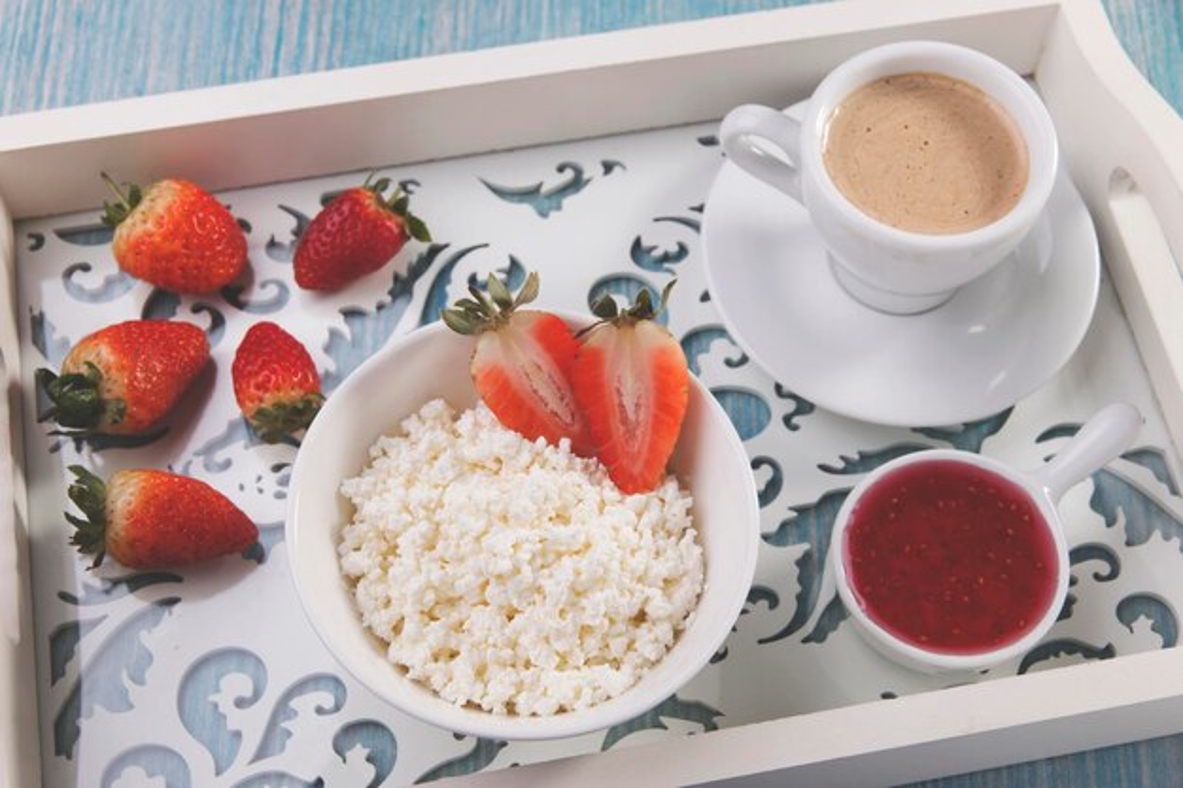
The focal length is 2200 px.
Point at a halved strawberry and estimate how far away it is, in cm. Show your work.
Location: (632, 390)
Edges: (637, 492), (641, 291)
Apparent size = √((641 - 637)² + (492 - 291)²) = 201 px
Actual size ≈ 5.8 cm
Depth = focal length · actual size / apparent size = 2200 · 5.8 / 201 = 63.5 cm
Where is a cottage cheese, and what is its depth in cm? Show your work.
Location: (513, 564)
Edges: (342, 492), (683, 628)
Apparent size = √((683 - 342)² + (628 - 492)²) = 367 px
Actual size ≈ 10.4 cm
Depth = focal length · actual size / apparent size = 2200 · 10.4 / 367 = 62.3 cm
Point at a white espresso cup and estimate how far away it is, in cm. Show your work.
Location: (879, 242)
Edges: (724, 148), (1045, 201)
Apparent size = √((1045 - 724)² + (201 - 148)²) = 325 px
Actual size ≈ 10.1 cm
Depth = focal length · actual size / apparent size = 2200 · 10.1 / 325 = 68.4 cm
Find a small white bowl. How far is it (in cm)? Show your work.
Location: (452, 380)
Edges: (293, 490), (751, 581)
Apparent size = √((751 - 293)² + (581 - 490)²) = 467 px
Actual size ≈ 13.5 cm
Depth = focal length · actual size / apparent size = 2200 · 13.5 / 467 = 63.6 cm
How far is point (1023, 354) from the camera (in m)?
0.693
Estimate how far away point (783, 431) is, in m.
0.708
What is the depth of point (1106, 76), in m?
0.712
